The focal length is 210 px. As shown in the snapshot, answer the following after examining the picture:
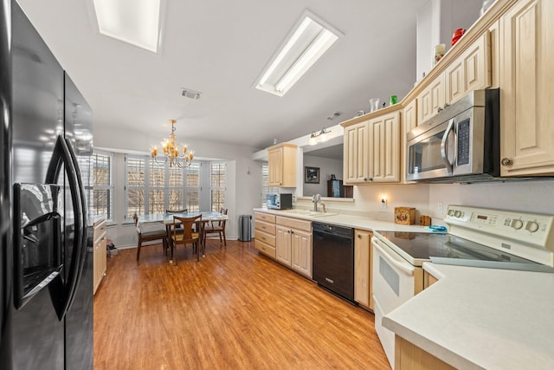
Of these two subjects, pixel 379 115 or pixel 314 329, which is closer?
pixel 314 329

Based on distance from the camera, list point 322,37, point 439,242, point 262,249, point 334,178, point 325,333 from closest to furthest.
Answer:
point 439,242 → point 325,333 → point 322,37 → point 262,249 → point 334,178

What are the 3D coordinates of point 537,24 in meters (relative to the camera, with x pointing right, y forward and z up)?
(1.11, 0.90, 0.68)

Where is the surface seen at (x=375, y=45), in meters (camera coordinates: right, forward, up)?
(1.02, 2.18, 1.45)

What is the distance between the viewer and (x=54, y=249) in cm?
72

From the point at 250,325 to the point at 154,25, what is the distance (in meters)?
2.91

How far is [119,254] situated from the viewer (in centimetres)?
411

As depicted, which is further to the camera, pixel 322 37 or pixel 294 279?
pixel 294 279

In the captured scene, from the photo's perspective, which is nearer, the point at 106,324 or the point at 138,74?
the point at 106,324

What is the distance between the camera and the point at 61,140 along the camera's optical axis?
78cm

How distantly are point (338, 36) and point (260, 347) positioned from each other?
2.86 m

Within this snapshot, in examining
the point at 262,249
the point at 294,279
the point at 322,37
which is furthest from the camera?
the point at 262,249

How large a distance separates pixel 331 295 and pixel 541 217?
1.94 m

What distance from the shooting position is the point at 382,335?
1638 millimetres

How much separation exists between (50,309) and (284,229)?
9.25 ft

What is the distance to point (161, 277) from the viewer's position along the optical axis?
9.83ft

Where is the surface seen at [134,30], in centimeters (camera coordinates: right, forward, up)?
(-134, 198, 145)

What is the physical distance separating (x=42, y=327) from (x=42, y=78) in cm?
81

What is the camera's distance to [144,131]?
170 inches

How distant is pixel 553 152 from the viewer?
2.75 feet

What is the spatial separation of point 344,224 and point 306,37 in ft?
6.68

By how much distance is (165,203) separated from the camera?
16.7 ft

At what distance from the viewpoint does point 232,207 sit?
5.43 metres
